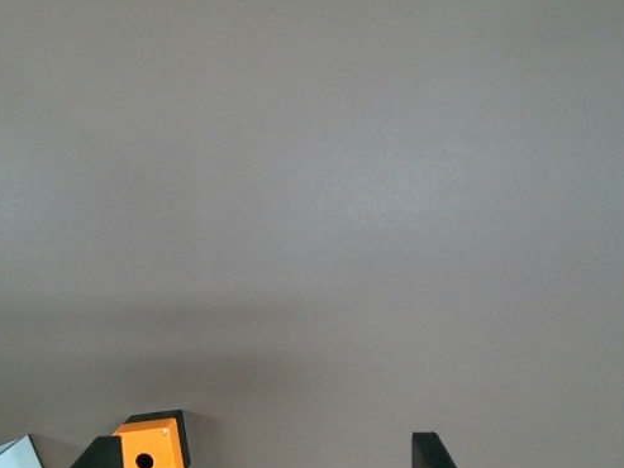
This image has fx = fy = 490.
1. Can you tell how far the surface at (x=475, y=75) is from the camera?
The surface at (x=475, y=75) sits about 620 millimeters away.
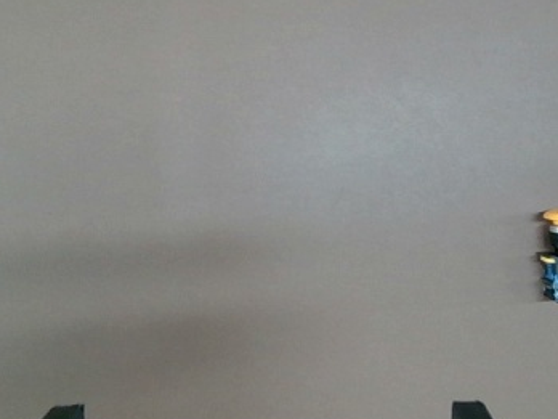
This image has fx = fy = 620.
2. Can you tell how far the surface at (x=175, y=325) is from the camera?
The surface at (x=175, y=325) sits about 550 millimeters away.
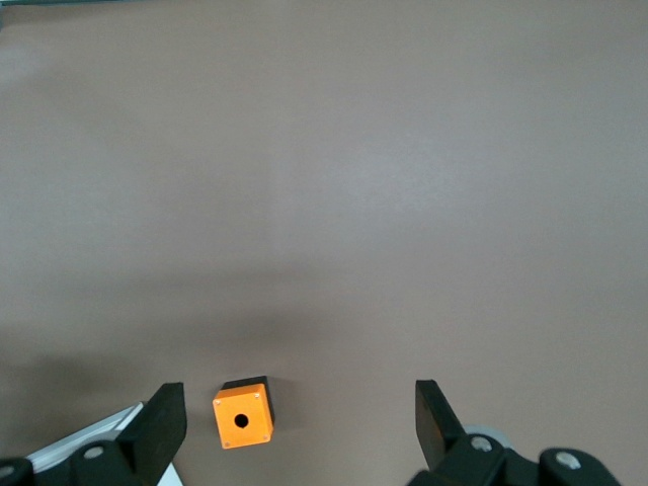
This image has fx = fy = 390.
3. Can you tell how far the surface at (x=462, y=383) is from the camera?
The surface at (x=462, y=383) sits about 631 millimeters away.
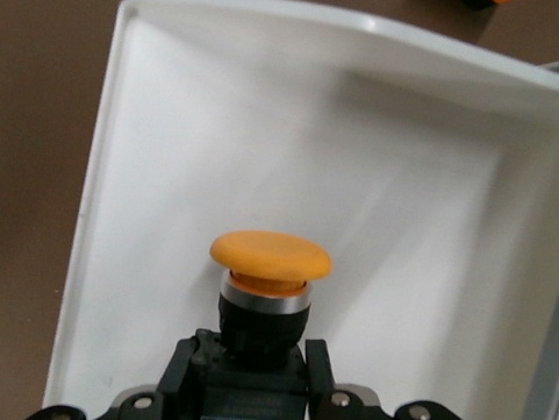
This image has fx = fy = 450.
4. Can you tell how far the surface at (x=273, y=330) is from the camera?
The surface at (x=273, y=330) sits about 140 millimeters away.
